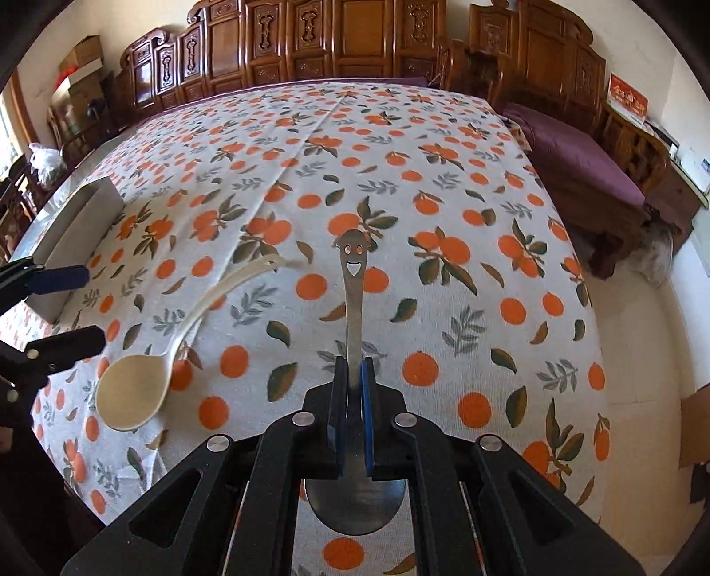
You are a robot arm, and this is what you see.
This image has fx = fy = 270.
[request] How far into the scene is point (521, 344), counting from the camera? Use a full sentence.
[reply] The estimated depth of point (521, 344) from the camera is 153 millimeters.
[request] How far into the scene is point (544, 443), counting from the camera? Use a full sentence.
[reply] The estimated depth of point (544, 443) from the camera is 117 millimeters.
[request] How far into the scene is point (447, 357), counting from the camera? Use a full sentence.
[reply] The estimated depth of point (447, 357) from the camera is 152 millimeters.
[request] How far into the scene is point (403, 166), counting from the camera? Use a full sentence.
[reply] The estimated depth of point (403, 166) from the camera is 260 millimeters.
